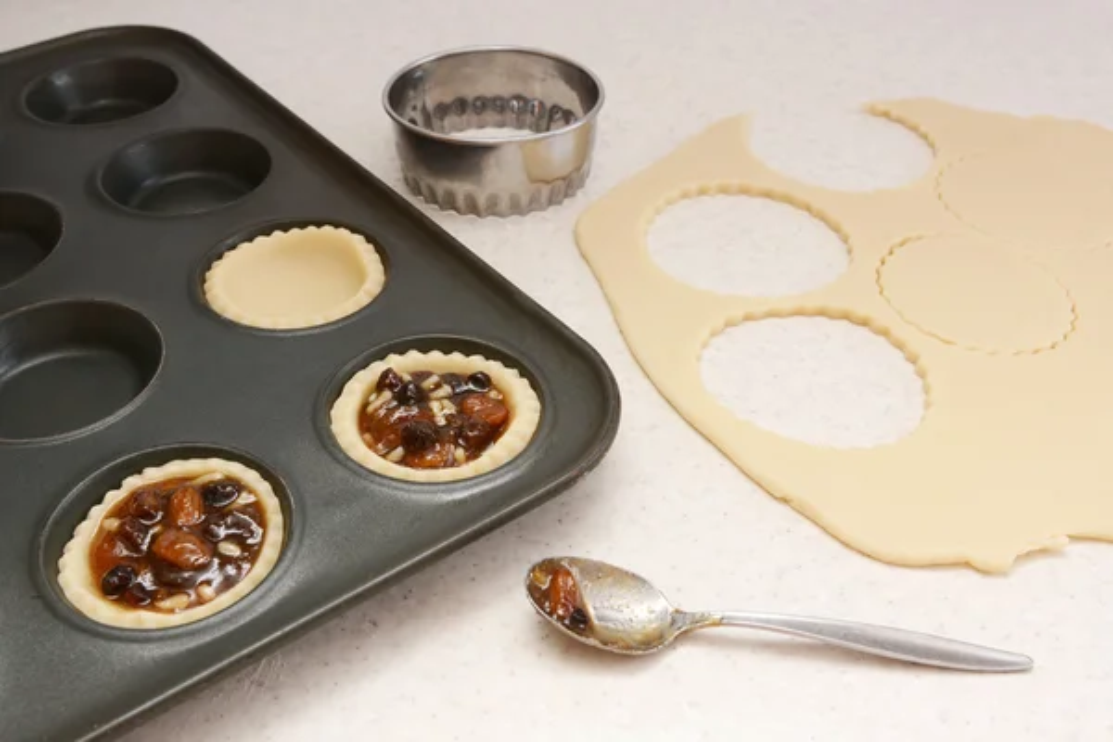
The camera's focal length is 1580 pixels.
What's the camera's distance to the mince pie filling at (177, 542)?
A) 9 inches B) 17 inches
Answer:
B
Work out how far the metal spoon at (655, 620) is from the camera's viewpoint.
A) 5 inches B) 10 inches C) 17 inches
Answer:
C
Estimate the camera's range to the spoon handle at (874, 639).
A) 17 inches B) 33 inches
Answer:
A
